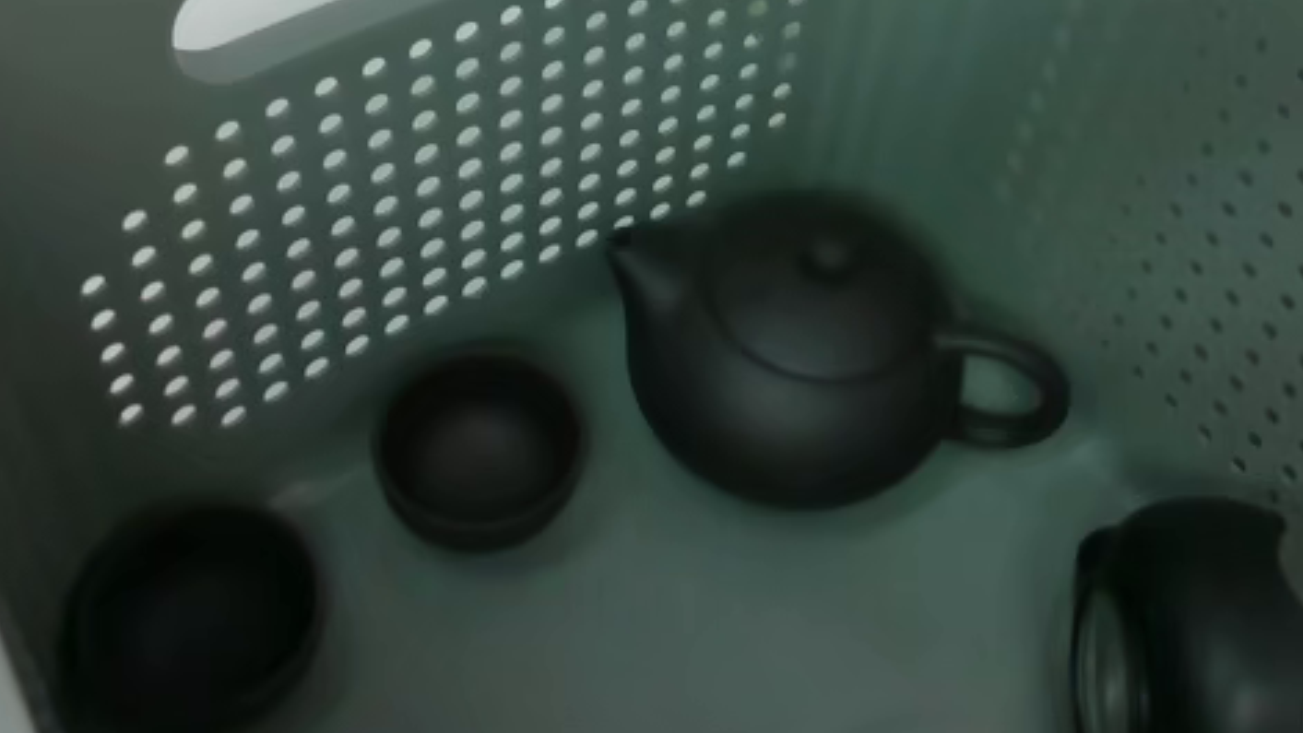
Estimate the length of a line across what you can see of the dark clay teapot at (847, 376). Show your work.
Physical span ≈ 6.9 cm
Endpoints: (802, 195), (876, 490)
Span in the image = √((876 − 802)² + (490 − 195)²) = 304 px
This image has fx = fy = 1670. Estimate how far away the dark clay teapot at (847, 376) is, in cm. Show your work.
Distance from the camera = focal length × physical span / span in the image = 1670 × 6.9 / 304 = 37.9 cm
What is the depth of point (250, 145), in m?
0.31
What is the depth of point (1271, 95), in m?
0.33
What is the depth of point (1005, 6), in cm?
36.9
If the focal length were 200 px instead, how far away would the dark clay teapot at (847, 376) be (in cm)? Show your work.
Distance from the camera = focal length × physical span / span in the image = 200 × 6.9 / 304 = 4.5 cm
